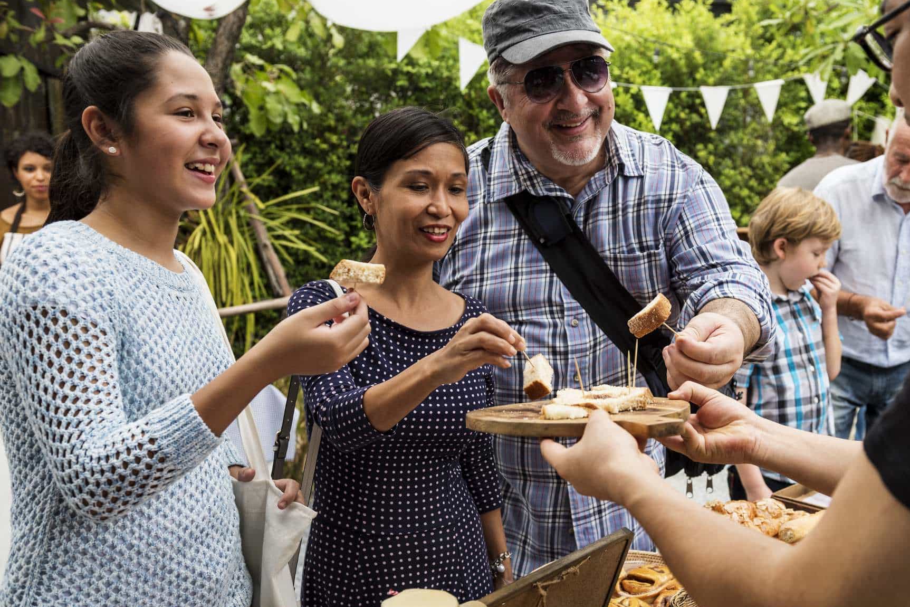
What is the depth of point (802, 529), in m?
2.66
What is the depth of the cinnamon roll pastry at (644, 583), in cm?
268.0
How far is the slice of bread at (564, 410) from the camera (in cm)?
171.2
